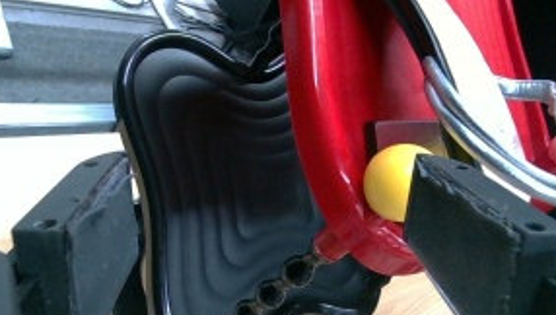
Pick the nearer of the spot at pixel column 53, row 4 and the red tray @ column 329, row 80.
The red tray @ column 329, row 80.
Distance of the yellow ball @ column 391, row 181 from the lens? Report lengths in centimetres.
17cm.
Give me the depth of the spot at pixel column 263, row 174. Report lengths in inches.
16in.
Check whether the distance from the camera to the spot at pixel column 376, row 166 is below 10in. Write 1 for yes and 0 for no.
1
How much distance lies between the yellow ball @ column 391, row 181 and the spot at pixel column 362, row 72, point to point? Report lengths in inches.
3in.
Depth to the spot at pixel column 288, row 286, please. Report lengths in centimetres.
22cm.
